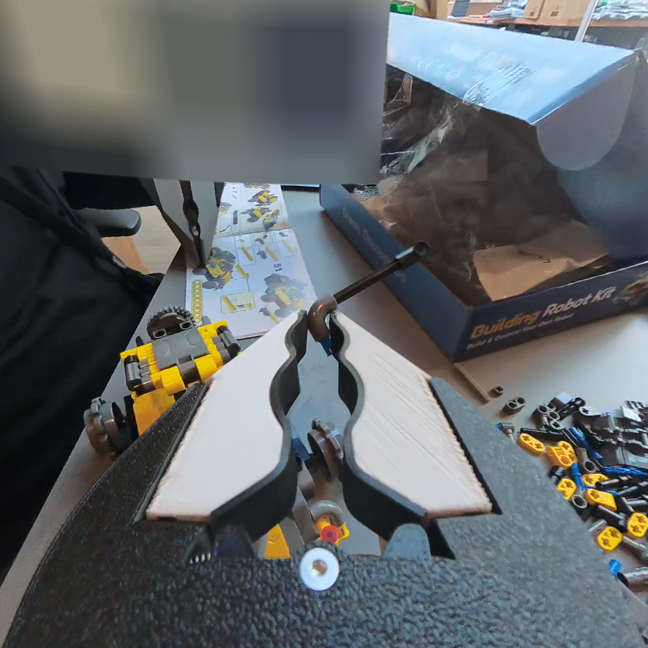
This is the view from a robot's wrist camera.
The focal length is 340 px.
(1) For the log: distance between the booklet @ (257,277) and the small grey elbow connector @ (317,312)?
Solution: about 234 millimetres
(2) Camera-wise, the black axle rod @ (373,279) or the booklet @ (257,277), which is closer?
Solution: the black axle rod
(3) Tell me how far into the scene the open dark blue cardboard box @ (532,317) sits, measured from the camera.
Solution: about 272 millimetres
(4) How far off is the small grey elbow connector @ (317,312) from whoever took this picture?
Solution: about 145 millimetres
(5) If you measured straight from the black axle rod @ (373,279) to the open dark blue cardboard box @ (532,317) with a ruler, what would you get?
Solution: about 183 millimetres
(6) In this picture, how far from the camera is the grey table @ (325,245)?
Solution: about 420 millimetres
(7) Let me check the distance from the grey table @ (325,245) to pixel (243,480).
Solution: about 375 millimetres
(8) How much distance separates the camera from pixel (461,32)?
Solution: about 261 millimetres
